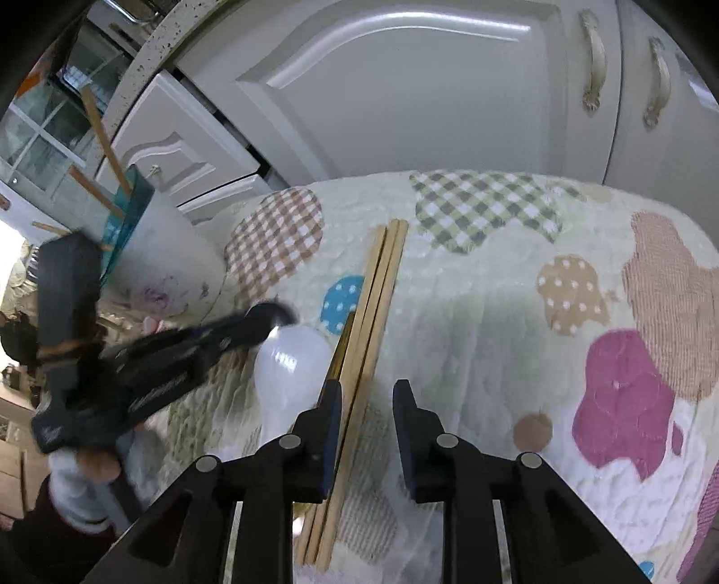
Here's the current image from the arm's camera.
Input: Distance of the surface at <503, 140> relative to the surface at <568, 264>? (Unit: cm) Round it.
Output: 18
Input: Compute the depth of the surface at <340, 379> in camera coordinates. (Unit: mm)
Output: 158
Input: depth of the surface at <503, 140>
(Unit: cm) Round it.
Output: 22
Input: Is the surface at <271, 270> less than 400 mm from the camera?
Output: yes
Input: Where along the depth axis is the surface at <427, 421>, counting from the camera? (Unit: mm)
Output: 86
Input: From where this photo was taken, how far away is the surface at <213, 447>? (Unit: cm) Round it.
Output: 18
